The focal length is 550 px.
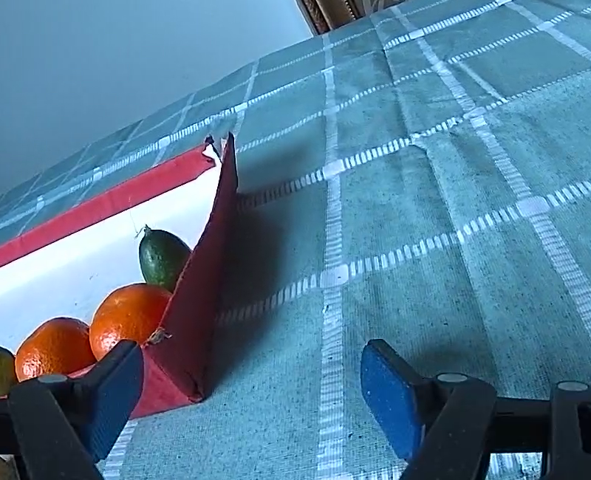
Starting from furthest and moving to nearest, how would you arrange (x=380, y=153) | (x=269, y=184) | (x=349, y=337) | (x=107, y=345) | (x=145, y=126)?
(x=145, y=126), (x=269, y=184), (x=380, y=153), (x=107, y=345), (x=349, y=337)

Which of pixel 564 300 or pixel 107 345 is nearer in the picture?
pixel 564 300

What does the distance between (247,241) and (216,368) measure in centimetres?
9.3

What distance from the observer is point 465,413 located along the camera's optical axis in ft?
0.274

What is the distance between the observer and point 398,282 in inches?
8.50

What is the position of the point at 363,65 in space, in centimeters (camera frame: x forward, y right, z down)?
(46.9, 6.2, -15.3)

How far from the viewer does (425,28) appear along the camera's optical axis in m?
0.478

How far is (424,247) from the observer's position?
227 mm

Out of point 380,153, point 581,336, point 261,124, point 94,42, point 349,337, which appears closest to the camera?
point 581,336

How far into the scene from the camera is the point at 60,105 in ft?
2.933

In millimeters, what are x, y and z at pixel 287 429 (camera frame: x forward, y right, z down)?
(177, -2, 63)

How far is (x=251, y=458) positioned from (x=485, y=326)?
89mm

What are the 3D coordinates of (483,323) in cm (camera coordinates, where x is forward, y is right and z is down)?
(17.9, 6.4, 2.8)

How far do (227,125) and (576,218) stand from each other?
368 mm

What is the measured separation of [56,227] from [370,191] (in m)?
0.241

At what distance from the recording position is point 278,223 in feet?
0.989

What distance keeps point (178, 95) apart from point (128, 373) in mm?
870

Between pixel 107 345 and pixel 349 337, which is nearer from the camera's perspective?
pixel 349 337

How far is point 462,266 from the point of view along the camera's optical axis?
0.206 metres

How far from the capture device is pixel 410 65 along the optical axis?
0.421 m

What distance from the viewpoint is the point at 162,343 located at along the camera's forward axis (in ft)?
0.648

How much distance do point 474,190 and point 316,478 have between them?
0.147 metres
